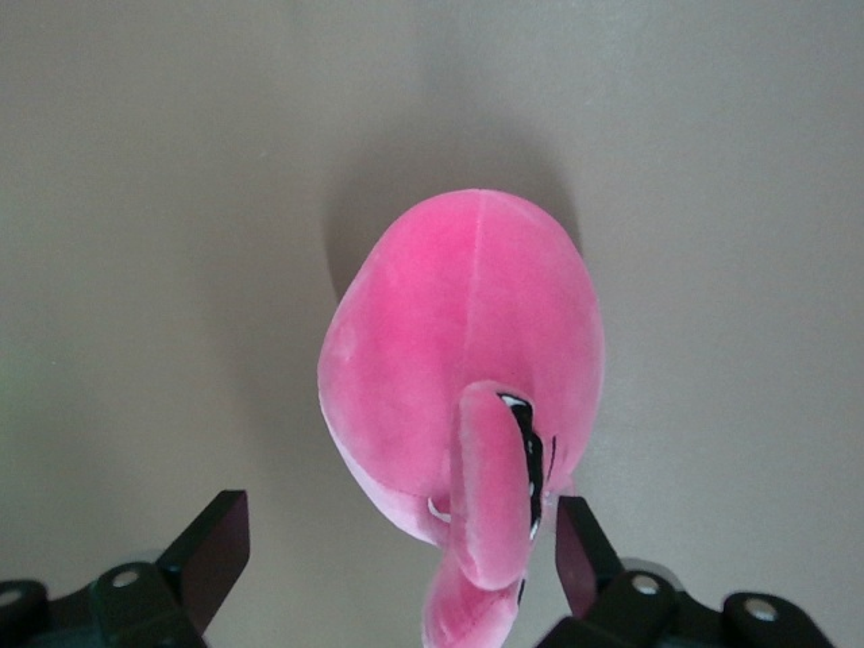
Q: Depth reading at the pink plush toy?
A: Around 0.200 metres.
